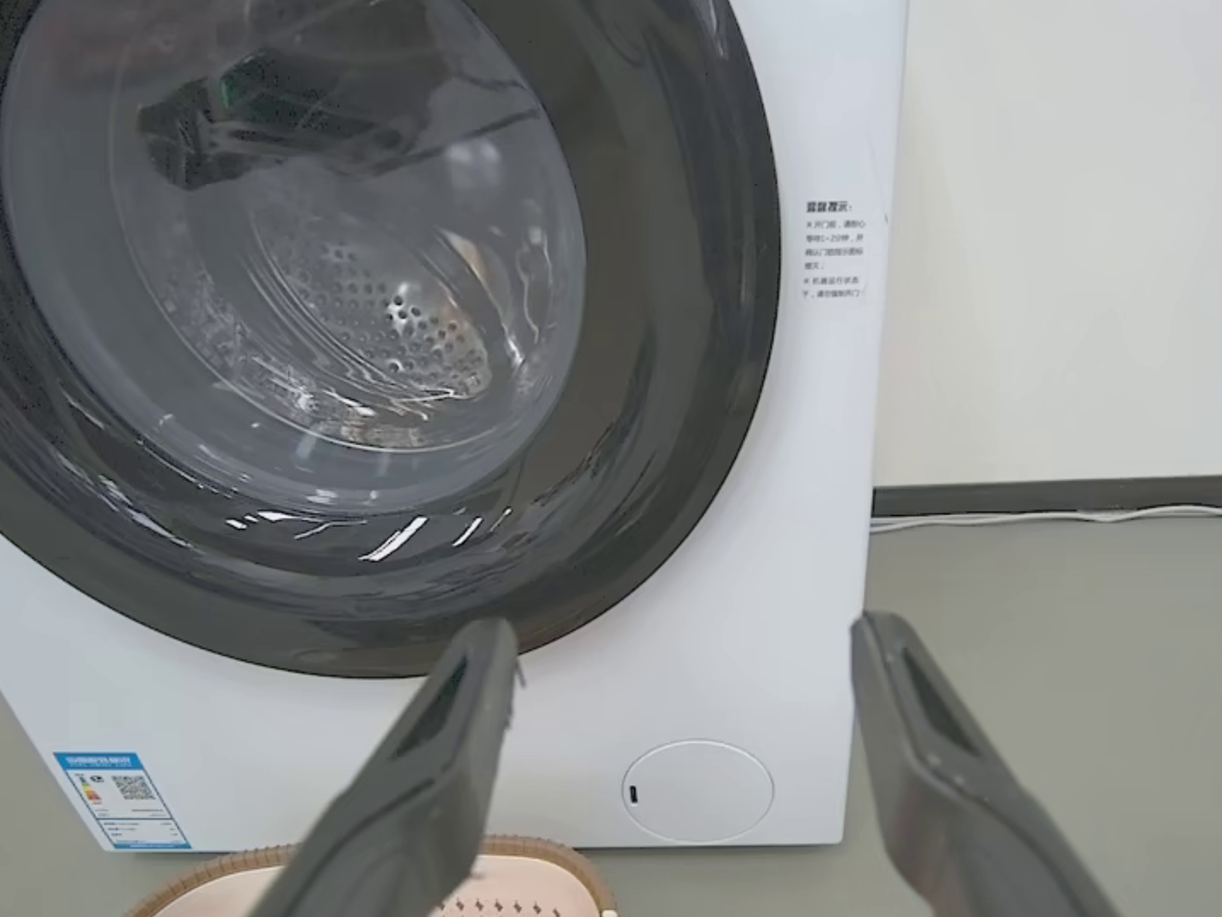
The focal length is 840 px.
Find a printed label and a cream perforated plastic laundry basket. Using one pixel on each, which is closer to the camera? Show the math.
Printed label: at (832, 253), depth: about 43.3 cm
Cream perforated plastic laundry basket: at (537, 900), depth: about 54.5 cm
Depths: 43.3 < 54.5
Closer: printed label
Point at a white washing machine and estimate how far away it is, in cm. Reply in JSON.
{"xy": [340, 193], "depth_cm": 46.7}
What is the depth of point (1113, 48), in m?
0.879
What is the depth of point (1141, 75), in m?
0.891
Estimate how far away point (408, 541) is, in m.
0.519
